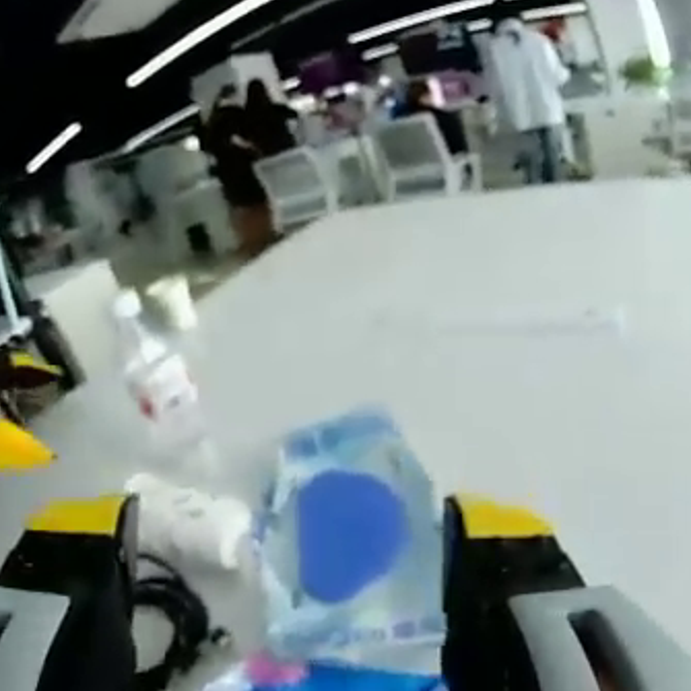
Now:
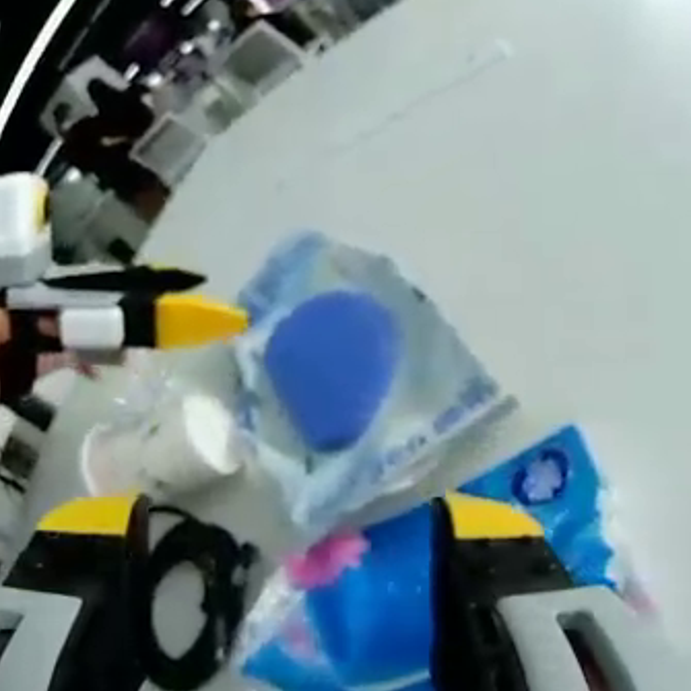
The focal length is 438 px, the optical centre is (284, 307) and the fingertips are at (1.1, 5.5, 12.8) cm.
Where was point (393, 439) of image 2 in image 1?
[364, 620]
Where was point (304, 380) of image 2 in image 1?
[320, 531]
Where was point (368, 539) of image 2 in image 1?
[310, 671]
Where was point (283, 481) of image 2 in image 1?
[271, 598]
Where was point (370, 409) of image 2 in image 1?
[359, 585]
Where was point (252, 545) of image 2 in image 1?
[225, 631]
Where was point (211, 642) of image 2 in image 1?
[165, 677]
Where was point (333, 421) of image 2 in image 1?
[327, 578]
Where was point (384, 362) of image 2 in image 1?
[387, 556]
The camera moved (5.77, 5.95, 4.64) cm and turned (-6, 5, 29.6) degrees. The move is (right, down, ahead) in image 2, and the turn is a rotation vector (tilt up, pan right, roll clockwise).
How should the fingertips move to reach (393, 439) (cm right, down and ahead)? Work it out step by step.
Match in image 1: (364, 620)
Lens distortion: too large to triangulate
Depth by eye ≈ 17.9 cm
Right of the camera ≈ 4.7 cm
Down from the camera ≈ 5.7 cm
Offset = (right, down, depth) − fingertips = (4.7, 5.7, 17.9) − (1.1, 5.5, 12.8) = (3.6, 0.2, 5.1) cm
Between the fingers? no
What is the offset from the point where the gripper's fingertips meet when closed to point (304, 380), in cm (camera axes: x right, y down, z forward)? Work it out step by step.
Match in image 1: (320, 531)
Lens distortion: too large to triangulate
Depth by eye ≈ 24.1 cm
Right of the camera = (x − centre x) × depth / focal length = (304 − 284) × 24.1 / 438 = 1.1 cm
Down from the camera = (y − centre y) × depth / focal length = (380 − 307) × 24.1 / 438 = 4.0 cm
Offset = (right, down, depth) − fingertips = (1.1, 4.0, 24.1) − (1.1, 5.5, 12.8) = (0.0, -1.5, 11.3) cm
Between the fingers? no
